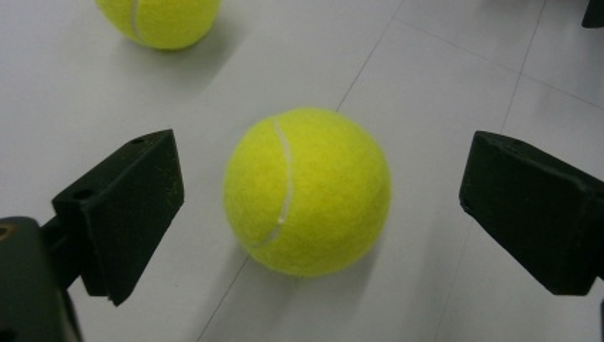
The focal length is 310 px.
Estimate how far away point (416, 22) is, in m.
0.217
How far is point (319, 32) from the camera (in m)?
0.207
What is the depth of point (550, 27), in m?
0.223
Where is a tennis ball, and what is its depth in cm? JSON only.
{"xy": [306, 177], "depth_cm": 9.8}
